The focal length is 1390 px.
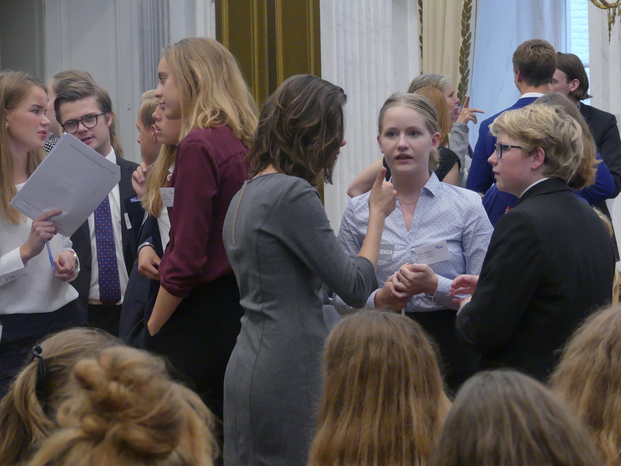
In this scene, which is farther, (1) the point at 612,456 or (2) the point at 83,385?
(1) the point at 612,456

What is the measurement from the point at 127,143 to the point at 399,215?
8.74 meters

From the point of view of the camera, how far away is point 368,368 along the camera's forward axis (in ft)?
9.86

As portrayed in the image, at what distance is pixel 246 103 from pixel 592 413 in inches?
86.5

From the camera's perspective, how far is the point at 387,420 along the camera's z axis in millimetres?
2914

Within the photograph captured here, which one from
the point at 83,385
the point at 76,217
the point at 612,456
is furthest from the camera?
the point at 76,217

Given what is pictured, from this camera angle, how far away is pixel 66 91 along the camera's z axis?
6937 mm

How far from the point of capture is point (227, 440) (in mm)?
3996

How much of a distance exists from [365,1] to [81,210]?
22.9 ft

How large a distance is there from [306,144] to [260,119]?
19cm

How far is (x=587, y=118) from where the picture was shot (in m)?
7.93

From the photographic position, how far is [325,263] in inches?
150

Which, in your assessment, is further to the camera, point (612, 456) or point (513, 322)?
point (513, 322)

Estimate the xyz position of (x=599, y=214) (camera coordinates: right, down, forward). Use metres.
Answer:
(1.09, -0.07, 5.27)

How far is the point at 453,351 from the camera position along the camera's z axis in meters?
4.85

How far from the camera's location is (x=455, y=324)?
433cm

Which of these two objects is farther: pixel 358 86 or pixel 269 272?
pixel 358 86

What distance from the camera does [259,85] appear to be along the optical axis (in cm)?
1317

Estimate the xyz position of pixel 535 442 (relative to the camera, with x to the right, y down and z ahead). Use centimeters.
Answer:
(31, 29, 192)

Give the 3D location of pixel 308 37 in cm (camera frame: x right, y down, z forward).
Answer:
(-2, -179, 1276)

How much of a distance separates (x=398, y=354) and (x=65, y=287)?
2.97 metres

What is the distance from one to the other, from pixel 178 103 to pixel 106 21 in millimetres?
9361

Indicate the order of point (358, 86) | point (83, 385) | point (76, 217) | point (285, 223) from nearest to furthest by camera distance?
point (83, 385), point (285, 223), point (76, 217), point (358, 86)
